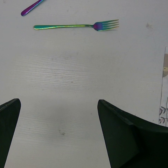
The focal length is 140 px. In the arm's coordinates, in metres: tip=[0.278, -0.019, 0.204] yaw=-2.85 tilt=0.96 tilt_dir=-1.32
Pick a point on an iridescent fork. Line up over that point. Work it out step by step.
Iridescent fork: pixel (76, 26)
Spot straight below the gripper: (57, 98)
Error right in the picture: about 0.046 m
Error up in the picture: about 0.185 m
Picture right, in the arm's axes = (cos(yaw), sin(yaw)) = (cos(-2.85), sin(-2.85)) = (-0.958, -0.287)
Picture up, in the arm's axes = (-sin(yaw), cos(yaw)) = (0.287, -0.958)
Move = error right * picture right + error up * picture up = 0.046 * (-0.958, -0.287) + 0.185 * (0.287, -0.958) = (0.009, -0.190) m
Goal = tip + move = (0.278, -0.019) + (0.009, -0.190) = (0.287, -0.209) m
Length of the move = sqrt(0.009^2 + (-0.190)^2) = 0.190 m
Already lined up (within 0.02 m)? 0.190 >= 0.02, so no
